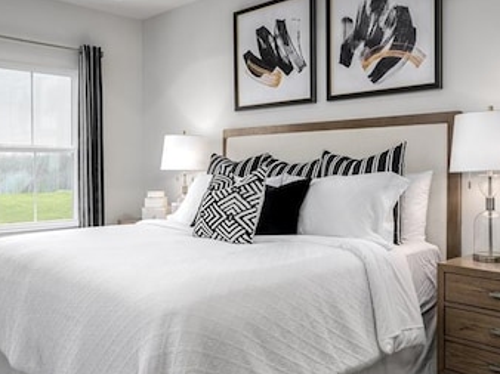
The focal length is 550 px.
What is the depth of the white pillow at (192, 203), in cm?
359.6
